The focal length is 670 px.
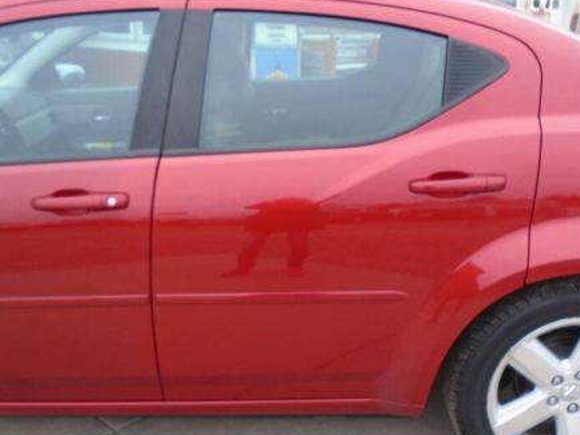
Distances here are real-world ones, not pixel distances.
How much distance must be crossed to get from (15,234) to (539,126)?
1.55 m

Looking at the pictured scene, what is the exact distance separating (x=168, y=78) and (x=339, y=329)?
91 centimetres

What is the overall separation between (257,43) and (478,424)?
1.39m

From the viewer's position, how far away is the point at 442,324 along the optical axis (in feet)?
6.57

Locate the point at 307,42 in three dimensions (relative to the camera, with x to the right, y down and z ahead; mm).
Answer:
(52, -523, 2022)

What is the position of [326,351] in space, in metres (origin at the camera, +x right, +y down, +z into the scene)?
(0.11, 0.42, 2.08)

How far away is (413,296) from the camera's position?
200cm

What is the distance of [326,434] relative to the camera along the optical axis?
252cm

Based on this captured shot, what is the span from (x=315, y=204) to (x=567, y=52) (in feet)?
2.91

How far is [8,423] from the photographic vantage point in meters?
2.61

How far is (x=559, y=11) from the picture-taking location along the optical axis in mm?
15527

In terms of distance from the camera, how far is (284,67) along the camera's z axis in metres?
2.10

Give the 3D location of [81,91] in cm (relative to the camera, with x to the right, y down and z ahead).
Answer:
(-65, -39, 211)

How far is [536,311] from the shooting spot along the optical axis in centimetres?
199

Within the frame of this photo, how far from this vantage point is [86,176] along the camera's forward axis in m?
1.96

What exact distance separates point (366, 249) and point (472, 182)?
36 centimetres

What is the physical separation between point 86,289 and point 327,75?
0.97 m

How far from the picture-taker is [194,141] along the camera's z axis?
1.98 meters
